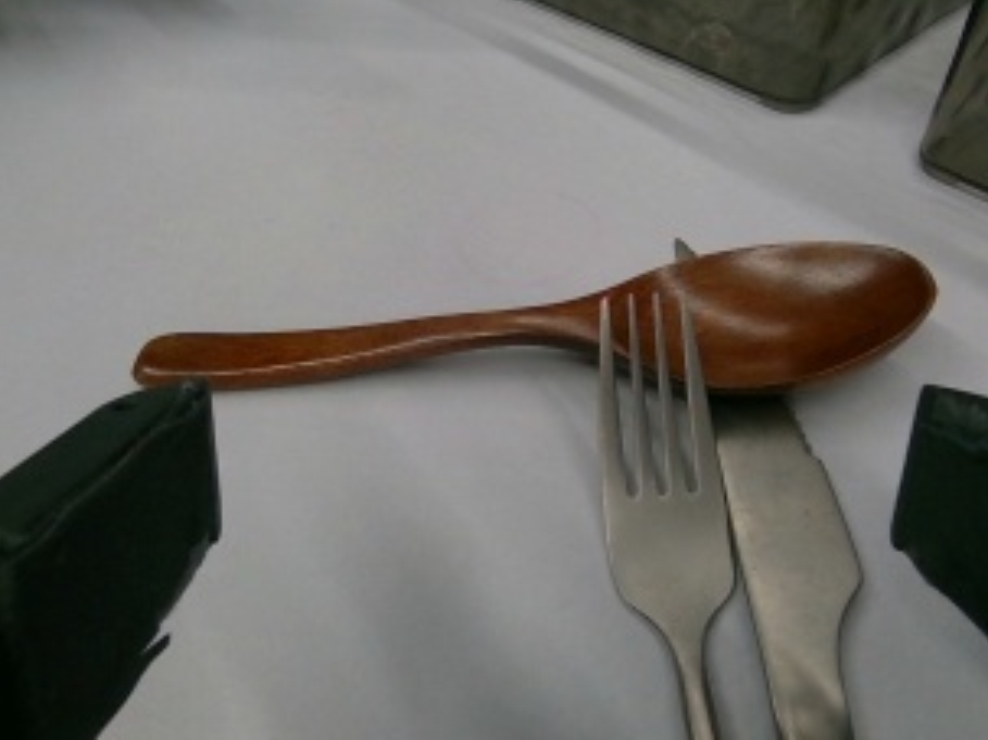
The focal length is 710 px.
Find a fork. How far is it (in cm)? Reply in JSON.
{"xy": [673, 568], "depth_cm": 13.2}
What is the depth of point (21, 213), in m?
0.243
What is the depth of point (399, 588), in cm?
13.9
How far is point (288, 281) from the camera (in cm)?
20.0
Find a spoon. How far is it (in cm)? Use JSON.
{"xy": [800, 308], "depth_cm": 14.5}
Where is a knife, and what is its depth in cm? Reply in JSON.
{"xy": [797, 555], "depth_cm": 13.1}
